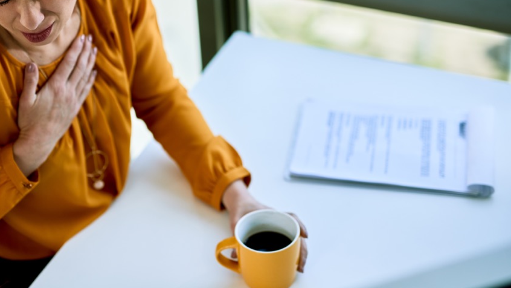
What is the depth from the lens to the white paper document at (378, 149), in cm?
133.4
